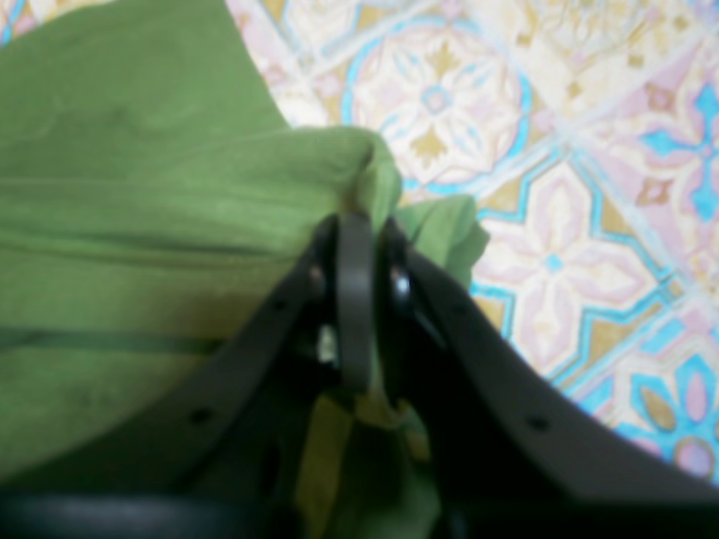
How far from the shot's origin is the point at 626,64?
19.1 cm

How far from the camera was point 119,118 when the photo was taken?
167 millimetres

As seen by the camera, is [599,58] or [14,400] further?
[599,58]

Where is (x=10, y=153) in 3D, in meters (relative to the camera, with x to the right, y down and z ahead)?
(-0.138, -0.046, 0.163)

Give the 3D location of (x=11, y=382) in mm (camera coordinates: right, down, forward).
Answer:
(-120, 39, 142)

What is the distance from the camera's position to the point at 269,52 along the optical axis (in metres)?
0.192

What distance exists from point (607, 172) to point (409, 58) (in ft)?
0.341

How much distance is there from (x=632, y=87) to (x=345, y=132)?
140 mm

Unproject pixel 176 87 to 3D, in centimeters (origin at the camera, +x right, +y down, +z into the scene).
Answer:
(-7.6, -7.5, 17.1)

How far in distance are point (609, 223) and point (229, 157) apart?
0.528ft

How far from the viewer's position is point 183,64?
0.568 feet

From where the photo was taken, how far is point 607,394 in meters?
0.162

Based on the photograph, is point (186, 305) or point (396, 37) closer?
point (186, 305)

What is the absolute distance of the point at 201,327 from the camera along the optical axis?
148mm

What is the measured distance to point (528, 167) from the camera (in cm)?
18.1

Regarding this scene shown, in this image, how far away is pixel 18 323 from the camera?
5.77 inches

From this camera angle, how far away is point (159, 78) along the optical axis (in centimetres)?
17.1

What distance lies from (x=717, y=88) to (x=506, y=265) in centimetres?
13.6

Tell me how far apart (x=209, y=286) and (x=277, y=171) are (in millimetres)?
50

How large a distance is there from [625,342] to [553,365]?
0.032 m
